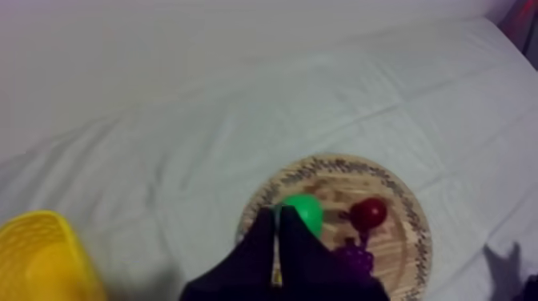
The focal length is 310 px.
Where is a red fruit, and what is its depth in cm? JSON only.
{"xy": [368, 210], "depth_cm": 45.0}
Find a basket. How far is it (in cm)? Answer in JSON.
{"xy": [47, 273], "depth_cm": 38.4}
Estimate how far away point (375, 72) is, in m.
0.651
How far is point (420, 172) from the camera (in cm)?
54.3
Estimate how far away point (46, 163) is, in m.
0.474
